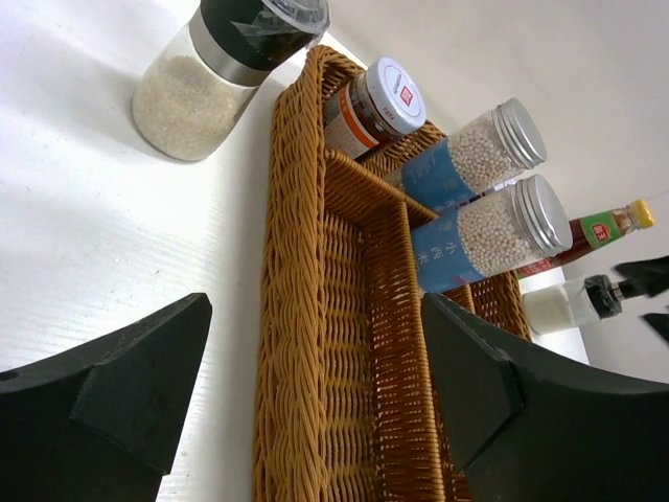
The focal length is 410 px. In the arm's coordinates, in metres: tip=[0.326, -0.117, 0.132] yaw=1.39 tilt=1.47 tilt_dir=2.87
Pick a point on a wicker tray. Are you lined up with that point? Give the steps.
Wicker tray: at (349, 429)
Going straight down, the gripper lands at: (171, 371)
Gap right in the image ≈ 0.129 m
Gap up in the image ≈ -0.017 m
Image right, in the arm's axes = (cos(yaw), sin(yaw)) = (cos(1.39), sin(1.39)) = (0.180, 0.984)
Image up, in the arm's axes = (-sin(yaw), cos(yaw)) = (-0.984, 0.180)
Move = gap right × image right + gap up × image up = 0.129 × (0.180, 0.984) + (-0.017) × (-0.984, 0.180) = (0.040, 0.124) m
Goal = tip + move = (0.326, -0.117) + (0.040, 0.124) = (0.366, 0.007) m
Length of the move = √(0.040² + 0.124²) = 0.130 m
Lined up (within 0.02 m)? 0.130 ≥ 0.02, so no
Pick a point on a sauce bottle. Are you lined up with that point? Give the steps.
Sauce bottle: at (596, 230)
Going straight down, the gripper lands at: (171, 371)
Gap right in the image ≈ 0.397 m
Gap up in the image ≈ 0.207 m
Image right, in the arm's axes = (cos(yaw), sin(yaw)) = (cos(1.39), sin(1.39)) = (0.180, 0.984)
Image up, in the arm's axes = (-sin(yaw), cos(yaw)) = (-0.984, 0.180)
Move = gap right × image right + gap up × image up = 0.397 × (0.180, 0.984) + 0.207 × (-0.984, 0.180) = (-0.132, 0.428) m
Goal = tip + move = (0.326, -0.117) + (-0.132, 0.428) = (0.194, 0.311) m
Length of the move = √((-0.132)² + 0.428²) = 0.448 m
Lined up (within 0.02 m)? 0.448 ≥ 0.02, so no
